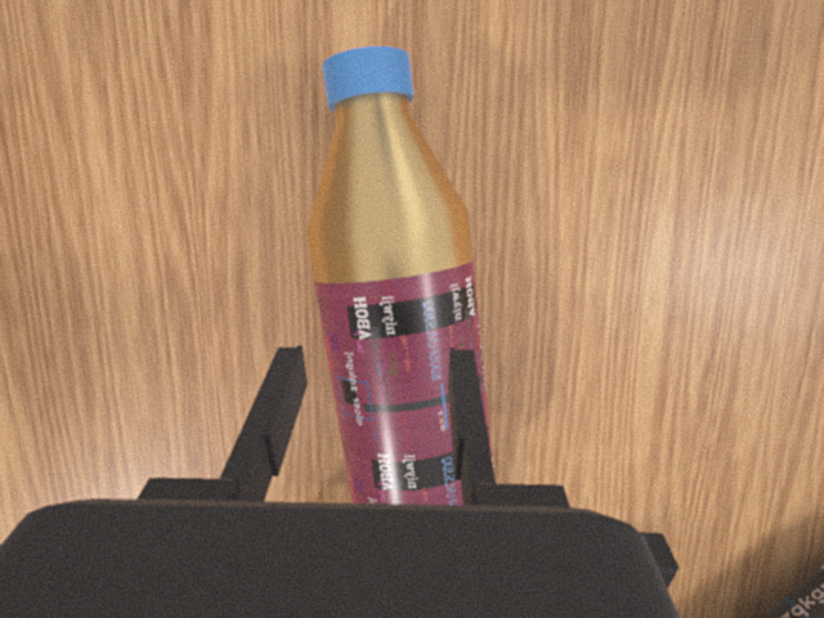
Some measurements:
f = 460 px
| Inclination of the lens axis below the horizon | 78° |
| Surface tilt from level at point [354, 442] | 48° |
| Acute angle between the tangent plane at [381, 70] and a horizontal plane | 19° |
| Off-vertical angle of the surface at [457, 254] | 42° |
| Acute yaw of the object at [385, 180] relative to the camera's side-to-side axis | 83° |
